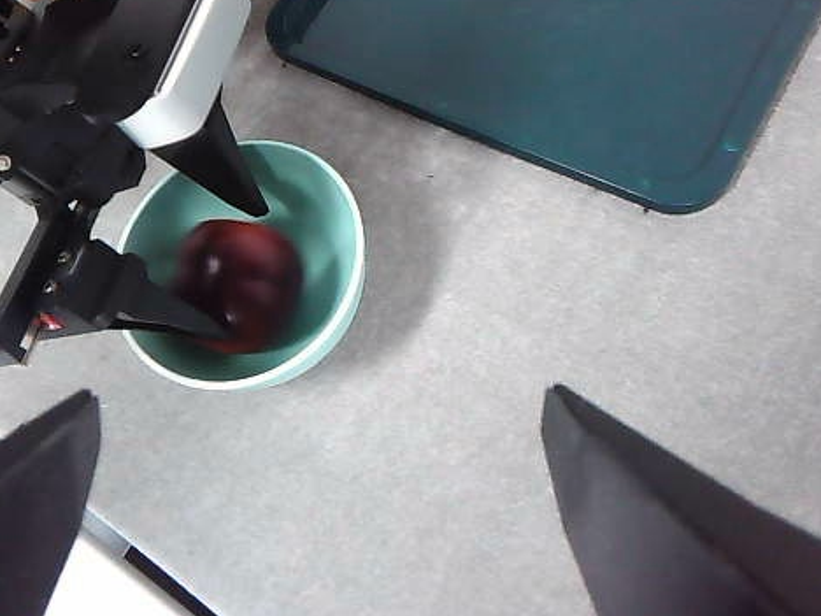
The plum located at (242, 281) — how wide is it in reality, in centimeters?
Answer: About 5.9 centimeters.
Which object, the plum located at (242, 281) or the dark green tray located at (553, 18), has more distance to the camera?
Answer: The dark green tray.
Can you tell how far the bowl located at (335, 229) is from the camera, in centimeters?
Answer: About 36.7 centimeters.
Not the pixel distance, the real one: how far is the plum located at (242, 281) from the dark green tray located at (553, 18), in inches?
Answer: About 8.7 inches.
